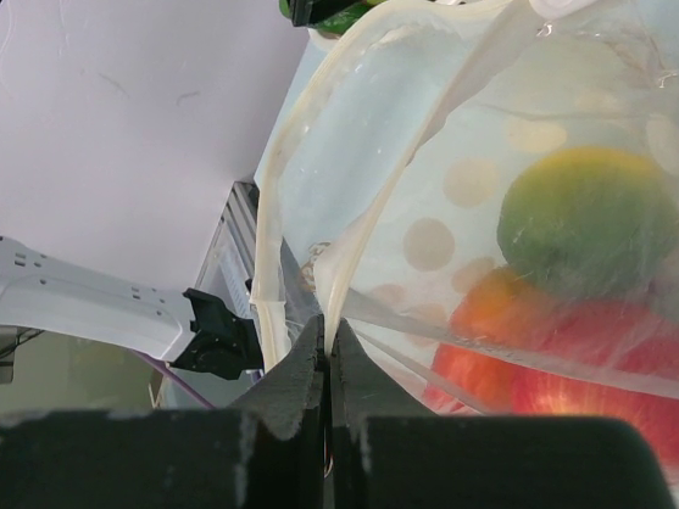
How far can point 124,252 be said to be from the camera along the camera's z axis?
782 millimetres

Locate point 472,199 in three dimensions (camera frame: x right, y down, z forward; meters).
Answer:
(0.072, -0.031, 0.262)

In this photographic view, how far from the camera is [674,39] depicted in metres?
0.278

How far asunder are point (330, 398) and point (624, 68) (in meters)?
0.275

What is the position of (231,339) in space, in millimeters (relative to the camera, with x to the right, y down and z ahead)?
(-123, 94, 530)

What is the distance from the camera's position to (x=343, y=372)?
0.314 ft

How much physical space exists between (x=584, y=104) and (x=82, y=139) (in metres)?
0.607

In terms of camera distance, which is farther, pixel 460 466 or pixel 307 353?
pixel 307 353

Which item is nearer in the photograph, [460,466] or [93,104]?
[460,466]

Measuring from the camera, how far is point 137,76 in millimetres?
606

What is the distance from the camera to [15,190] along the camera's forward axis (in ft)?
2.087

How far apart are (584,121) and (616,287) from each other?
3.72 inches

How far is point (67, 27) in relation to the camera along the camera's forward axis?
1.770 feet

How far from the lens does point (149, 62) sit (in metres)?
0.602

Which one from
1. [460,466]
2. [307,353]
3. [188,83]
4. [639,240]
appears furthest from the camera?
[188,83]

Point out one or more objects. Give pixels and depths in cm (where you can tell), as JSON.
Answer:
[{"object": "red apple", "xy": [572, 393]}, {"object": "green round fruit", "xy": [590, 217], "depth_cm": 24.8}, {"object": "zipper strip", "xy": [359, 235]}]

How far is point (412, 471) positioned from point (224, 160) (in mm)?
755

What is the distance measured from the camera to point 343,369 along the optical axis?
3.83 inches
